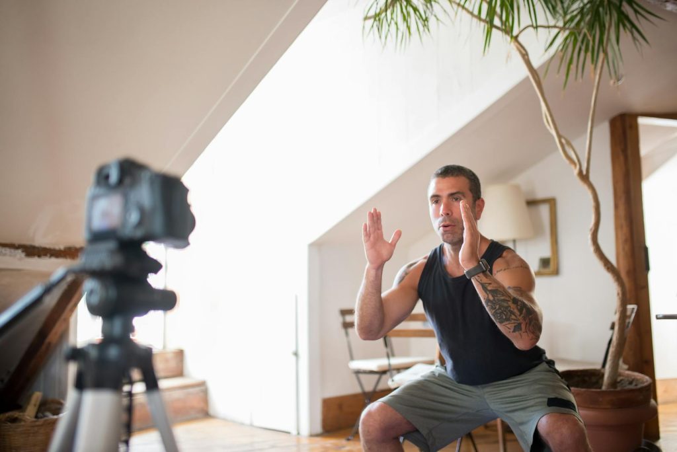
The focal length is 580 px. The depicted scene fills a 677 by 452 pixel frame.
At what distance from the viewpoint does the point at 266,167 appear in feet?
12.4

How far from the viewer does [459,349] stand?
1805 mm

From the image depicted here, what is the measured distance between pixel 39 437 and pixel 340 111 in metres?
2.25

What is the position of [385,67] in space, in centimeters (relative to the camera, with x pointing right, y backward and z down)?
(27, -331, -90)

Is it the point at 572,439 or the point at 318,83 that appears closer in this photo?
the point at 572,439

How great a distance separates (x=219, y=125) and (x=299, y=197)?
4.88 feet

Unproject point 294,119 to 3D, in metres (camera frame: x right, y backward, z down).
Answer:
(-0.27, -3.62, -0.66)

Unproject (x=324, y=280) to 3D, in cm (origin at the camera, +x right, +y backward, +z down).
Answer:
(-9, -350, 33)

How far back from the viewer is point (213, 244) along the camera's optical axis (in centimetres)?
408

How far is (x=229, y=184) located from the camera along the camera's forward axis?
3.98 metres

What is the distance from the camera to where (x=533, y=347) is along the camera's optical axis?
1.79 meters

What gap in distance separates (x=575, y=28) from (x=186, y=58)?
1494mm

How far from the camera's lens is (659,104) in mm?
3254

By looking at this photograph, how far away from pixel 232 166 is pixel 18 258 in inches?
76.8

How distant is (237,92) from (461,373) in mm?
1200

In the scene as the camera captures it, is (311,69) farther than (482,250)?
Yes

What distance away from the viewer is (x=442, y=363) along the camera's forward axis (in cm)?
248

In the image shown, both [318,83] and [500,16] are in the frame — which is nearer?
[500,16]

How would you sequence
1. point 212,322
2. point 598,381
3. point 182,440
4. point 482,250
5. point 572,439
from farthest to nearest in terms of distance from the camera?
point 212,322 → point 182,440 → point 598,381 → point 482,250 → point 572,439

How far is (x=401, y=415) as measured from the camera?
5.63ft

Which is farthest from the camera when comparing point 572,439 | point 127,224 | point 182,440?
point 182,440

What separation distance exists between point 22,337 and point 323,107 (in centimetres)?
201

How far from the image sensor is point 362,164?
10.8 feet
